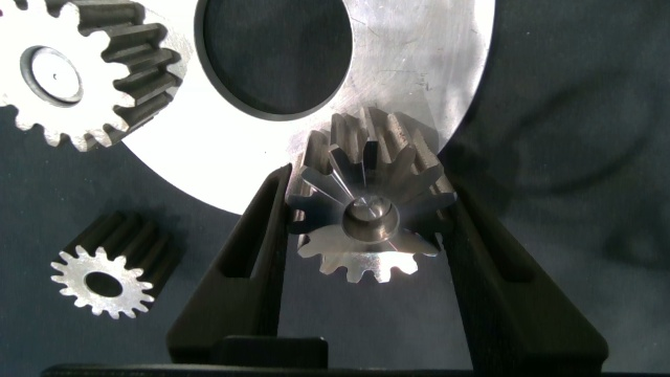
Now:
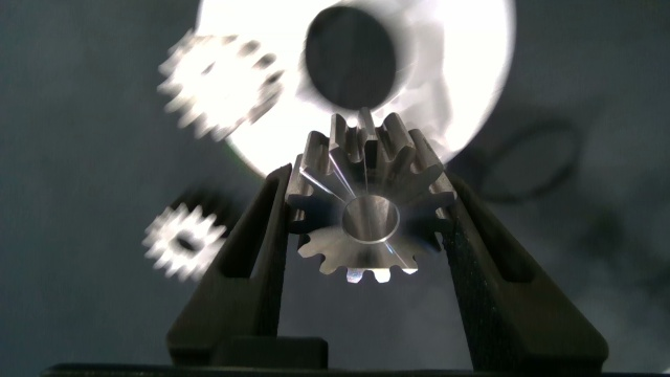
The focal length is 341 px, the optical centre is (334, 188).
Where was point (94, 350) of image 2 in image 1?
out of view
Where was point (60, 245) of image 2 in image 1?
out of view
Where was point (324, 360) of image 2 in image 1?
on the gripper
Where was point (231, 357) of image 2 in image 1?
on the gripper
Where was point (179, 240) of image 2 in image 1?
[93, 282]
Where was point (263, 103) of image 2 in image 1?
[141, 103]
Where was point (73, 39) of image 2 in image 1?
out of view
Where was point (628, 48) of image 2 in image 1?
out of view
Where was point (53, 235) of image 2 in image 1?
out of view
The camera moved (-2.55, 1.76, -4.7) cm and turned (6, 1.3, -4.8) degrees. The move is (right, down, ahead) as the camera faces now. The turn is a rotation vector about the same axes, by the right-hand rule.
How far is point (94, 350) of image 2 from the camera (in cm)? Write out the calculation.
Match in image 1: out of view, so can't triangulate
Depth by eye ≈ 25.4 cm
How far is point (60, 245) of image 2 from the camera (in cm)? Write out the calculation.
Match in image 1: out of view, so can't triangulate
Depth by eye ≈ 21.8 cm
